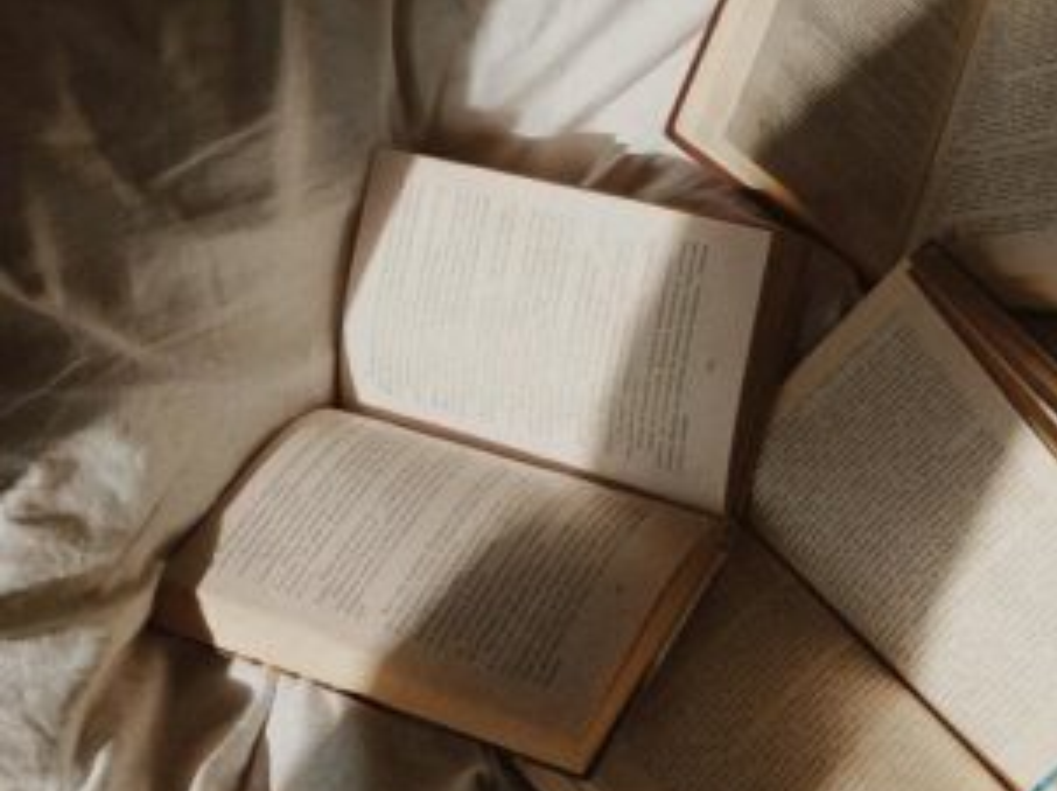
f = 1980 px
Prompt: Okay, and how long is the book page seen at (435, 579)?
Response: 7.2 inches

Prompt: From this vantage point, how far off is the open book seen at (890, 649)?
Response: 30.4 inches

